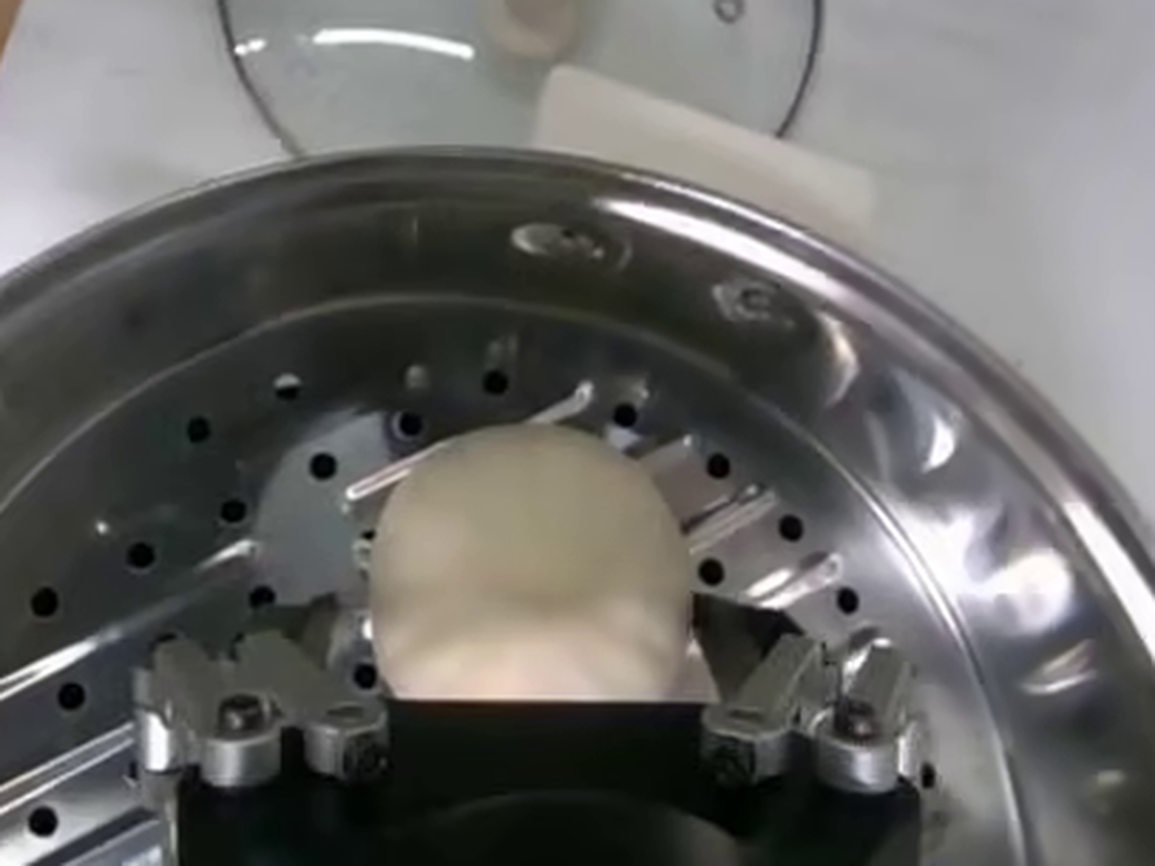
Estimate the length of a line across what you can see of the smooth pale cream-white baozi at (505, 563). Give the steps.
Real span ≈ 8.3 cm
Opposite edges: (370, 563), (691, 563)
Span in the image = 691 - 370 = 321 px
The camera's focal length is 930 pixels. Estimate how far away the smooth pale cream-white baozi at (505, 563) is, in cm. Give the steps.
Distance from the camera = focal length × real span / span in the image = 930 × 8.3 / 321 = 24.0 cm
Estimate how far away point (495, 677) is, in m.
0.224
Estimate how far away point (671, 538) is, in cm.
24.2
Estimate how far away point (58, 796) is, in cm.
21.9
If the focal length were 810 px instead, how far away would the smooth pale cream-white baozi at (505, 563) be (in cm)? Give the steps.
Distance from the camera = focal length × real span / span in the image = 810 × 8.3 / 321 = 20.9 cm
